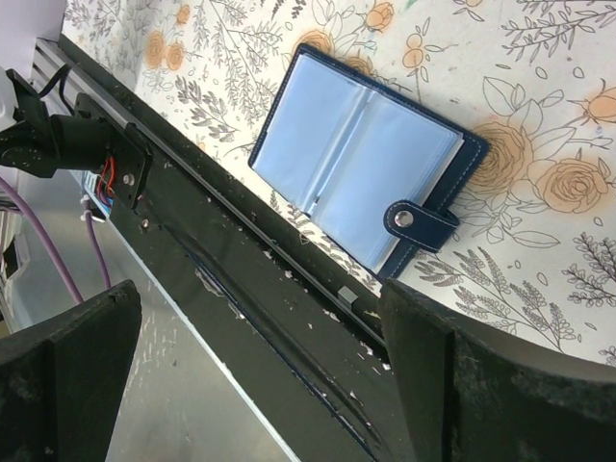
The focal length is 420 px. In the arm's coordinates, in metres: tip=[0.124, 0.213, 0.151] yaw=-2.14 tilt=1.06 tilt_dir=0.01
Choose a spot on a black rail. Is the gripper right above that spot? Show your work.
Black rail: at (234, 249)
Going straight down, the gripper lands at: (429, 256)
Error right in the picture ≈ -0.173 m
Error up in the picture ≈ -0.005 m
Picture right, in the arm's axes = (cos(yaw), sin(yaw)) = (cos(-2.14), sin(-2.14)) = (-0.539, -0.842)
Picture up, in the arm's axes = (-sin(yaw), cos(yaw)) = (0.842, -0.539)
Move = error right × picture right + error up × picture up = -0.173 × (-0.539, -0.842) + (-0.005) × (0.842, -0.539) = (0.089, 0.148) m
Target = tip + move = (0.124, 0.213) + (0.089, 0.148) = (0.213, 0.361) m
Distance to move = √(0.089² + 0.148²) = 0.173 m
Lined up (within 0.02 m)? 0.173 ≥ 0.02, so no
